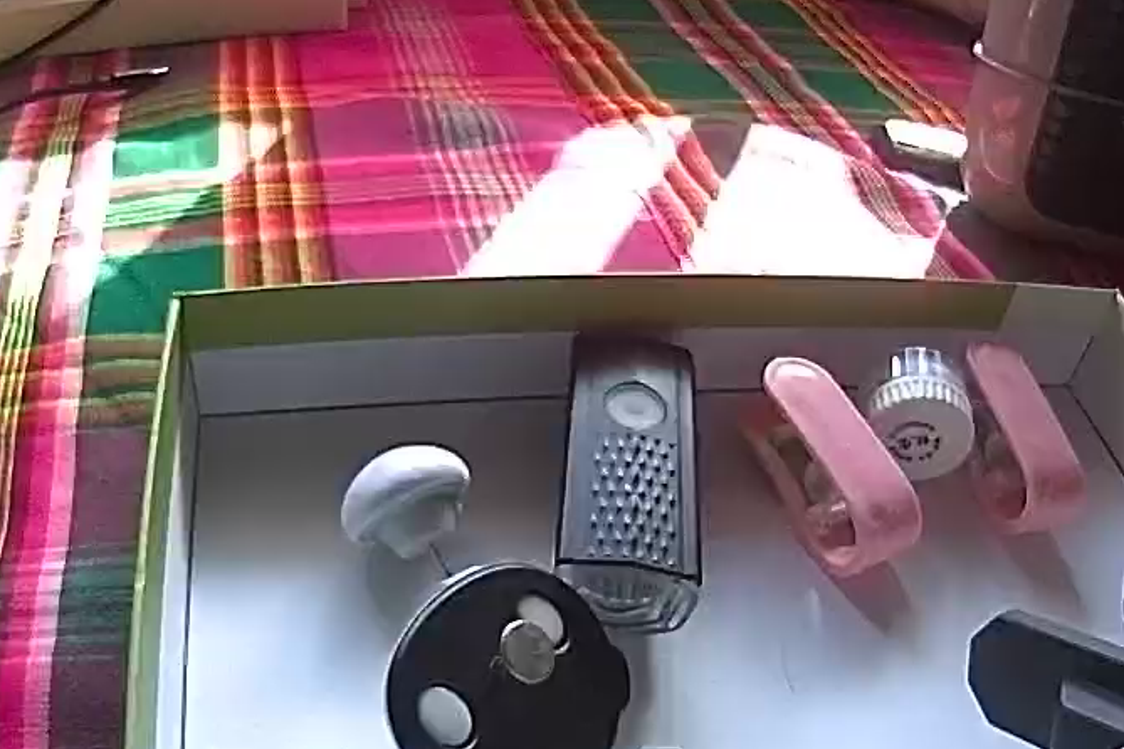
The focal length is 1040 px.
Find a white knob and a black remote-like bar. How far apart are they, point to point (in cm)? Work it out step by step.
White knob: pixel (405, 497), depth ≈ 18.8 cm
Black remote-like bar: pixel (624, 477), depth ≈ 19.3 cm
Difference in the image plane ≈ 4.1 cm
Depth difference = 19.3 − 18.8 = 0.5 cm
Total distance = √(difference in the image plane² + depth difference²) = √(4.1² + 0.5²) = 4.1 cm
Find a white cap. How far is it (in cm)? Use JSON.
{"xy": [918, 419], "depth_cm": 21.2}
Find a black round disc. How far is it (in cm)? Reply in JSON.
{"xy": [506, 696], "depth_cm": 16.7}
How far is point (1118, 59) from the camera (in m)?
0.246
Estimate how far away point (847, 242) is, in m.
0.295
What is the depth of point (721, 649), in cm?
19.6
